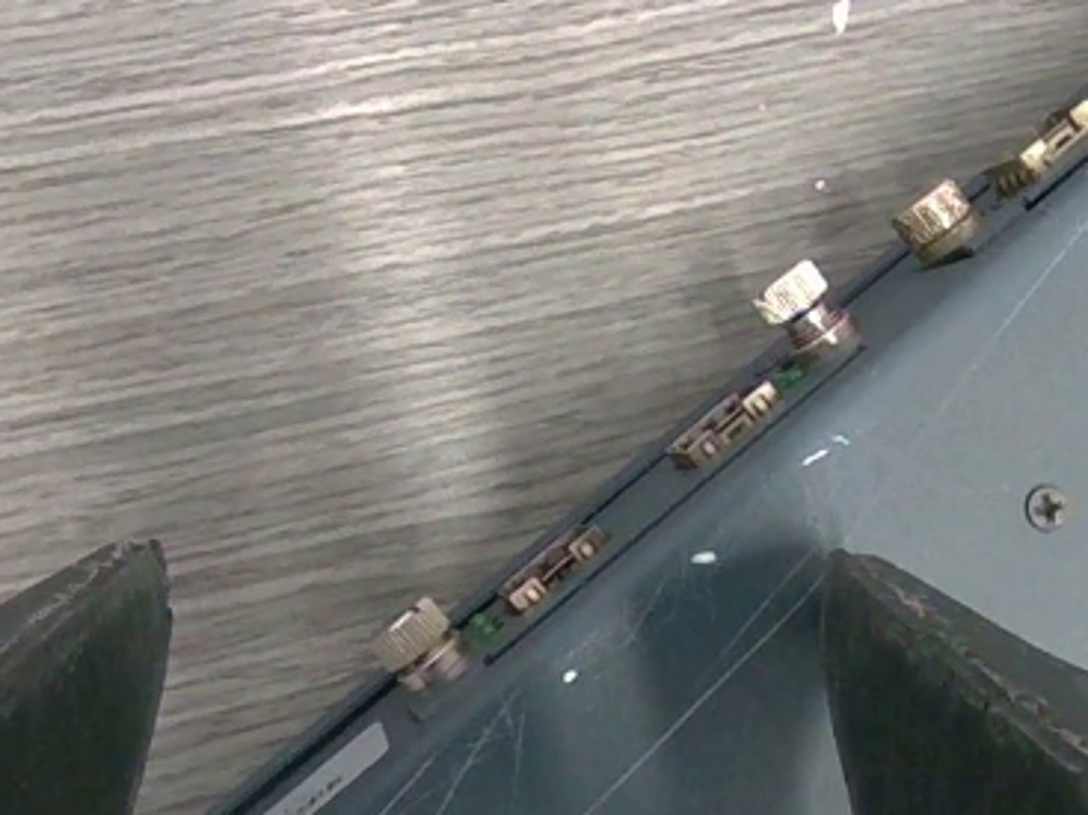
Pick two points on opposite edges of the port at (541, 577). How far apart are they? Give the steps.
True span ~ 1.5 cm
Endpoints: (508, 606), (597, 528)
Span in pixels = sqrt((597 - 508)**2 + (606 - 528)**2) = 118 px
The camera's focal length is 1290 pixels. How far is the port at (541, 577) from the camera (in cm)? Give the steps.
Depth = focal length * true span / span in pixels = 1290 * 1.5 / 118 = 16.4 cm
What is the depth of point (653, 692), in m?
0.151
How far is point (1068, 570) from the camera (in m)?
0.161
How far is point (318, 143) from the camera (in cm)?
18.9
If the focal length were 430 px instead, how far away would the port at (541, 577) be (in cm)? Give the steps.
Depth = focal length * true span / span in pixels = 430 * 1.5 / 118 = 5.5 cm
